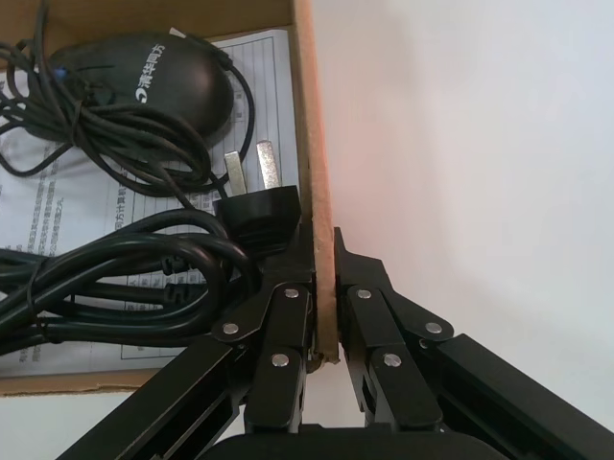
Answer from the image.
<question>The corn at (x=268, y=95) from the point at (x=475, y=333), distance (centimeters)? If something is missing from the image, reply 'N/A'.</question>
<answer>N/A</answer>
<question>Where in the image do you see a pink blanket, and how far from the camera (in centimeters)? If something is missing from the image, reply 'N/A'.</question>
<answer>N/A</answer>
